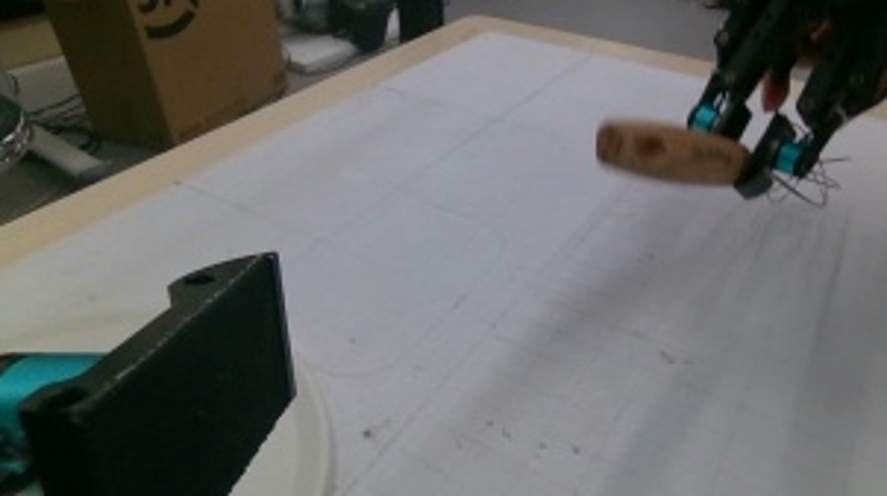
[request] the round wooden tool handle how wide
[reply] 0.9 inches
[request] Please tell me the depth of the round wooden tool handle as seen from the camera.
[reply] 10.4 inches
